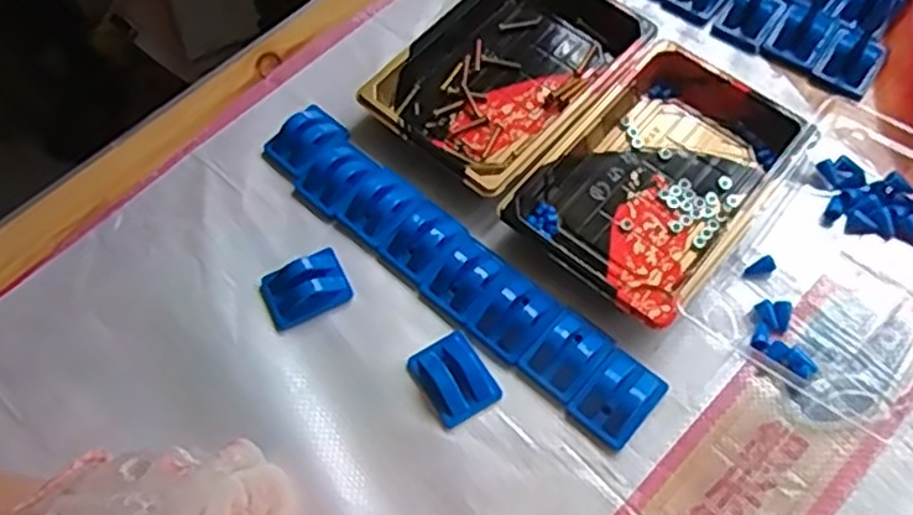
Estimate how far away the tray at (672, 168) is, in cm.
44.3
